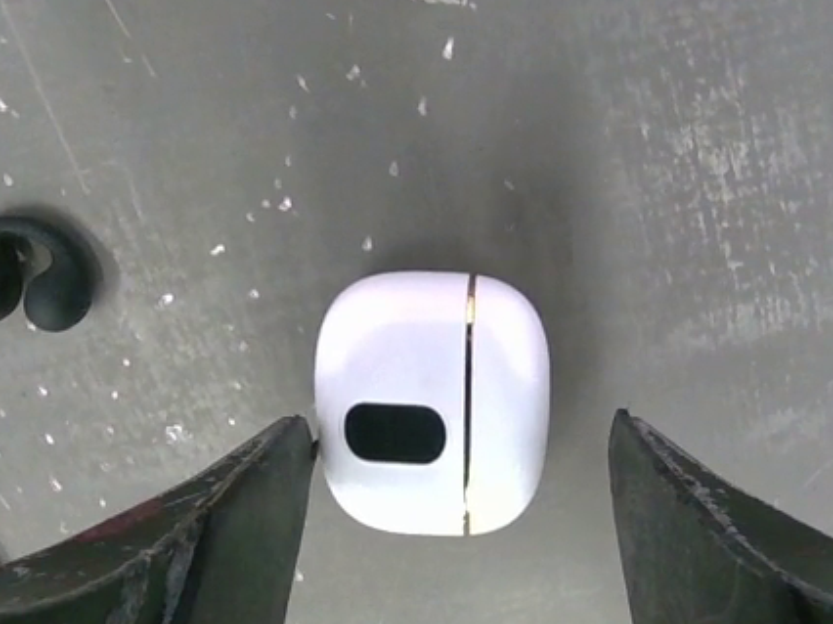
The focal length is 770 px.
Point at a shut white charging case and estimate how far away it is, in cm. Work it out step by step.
Position in the image: (433, 401)
Edge pixels: (432, 270), (432, 534)
Span in pixels = 534 - 270 = 264 px
Actual span ≈ 5.1 cm
Distance from the camera = focal length × actual span / span in pixels = 770 × 5.1 / 264 = 14.9 cm
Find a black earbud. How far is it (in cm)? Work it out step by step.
Position in the image: (14, 270)
Edge pixels: (12, 312), (21, 216)
Span in pixels = √((21 - 12)² + (312 - 216)²) = 96 px
Actual span ≈ 2.0 cm
Distance from the camera = focal length × actual span / span in pixels = 770 × 2.0 / 96 = 16.0 cm
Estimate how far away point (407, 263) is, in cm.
15.4
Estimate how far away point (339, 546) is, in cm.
17.8
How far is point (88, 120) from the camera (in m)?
0.147
